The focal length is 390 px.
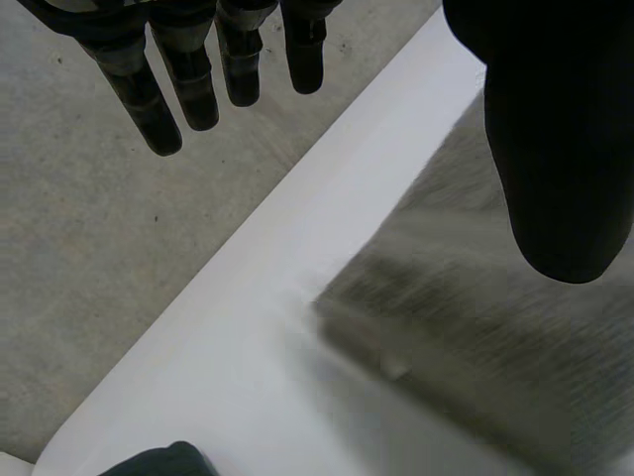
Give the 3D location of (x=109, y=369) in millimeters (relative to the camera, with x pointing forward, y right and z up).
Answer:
(564, -305, -187)

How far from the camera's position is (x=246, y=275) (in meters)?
0.459

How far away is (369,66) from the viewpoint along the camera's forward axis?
691 millimetres

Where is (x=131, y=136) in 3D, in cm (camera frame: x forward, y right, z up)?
(53.7, -25.9, 14.6)

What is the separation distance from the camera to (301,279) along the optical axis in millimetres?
363

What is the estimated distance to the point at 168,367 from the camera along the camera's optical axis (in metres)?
0.427

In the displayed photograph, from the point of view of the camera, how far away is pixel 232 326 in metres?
0.390

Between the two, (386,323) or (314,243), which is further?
(314,243)

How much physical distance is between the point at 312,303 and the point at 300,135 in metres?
0.403

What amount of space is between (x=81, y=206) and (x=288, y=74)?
366mm

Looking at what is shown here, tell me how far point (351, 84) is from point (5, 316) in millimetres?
622

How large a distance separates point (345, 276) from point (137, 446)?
0.248 meters

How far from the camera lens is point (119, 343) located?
1.859 ft

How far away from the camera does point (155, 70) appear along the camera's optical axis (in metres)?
0.535

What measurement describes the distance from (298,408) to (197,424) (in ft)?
0.369

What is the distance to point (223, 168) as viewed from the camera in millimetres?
601

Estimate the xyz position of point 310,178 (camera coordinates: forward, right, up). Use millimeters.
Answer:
(546, -10, 89)

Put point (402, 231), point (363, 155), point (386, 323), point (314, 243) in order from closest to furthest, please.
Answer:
point (386, 323) → point (402, 231) → point (314, 243) → point (363, 155)

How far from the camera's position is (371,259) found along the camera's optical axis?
0.308m

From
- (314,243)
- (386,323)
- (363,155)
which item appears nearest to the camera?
(386,323)

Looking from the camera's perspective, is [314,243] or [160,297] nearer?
[314,243]

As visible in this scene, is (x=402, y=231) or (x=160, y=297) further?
(x=160, y=297)

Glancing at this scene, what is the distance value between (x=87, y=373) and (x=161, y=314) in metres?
0.128
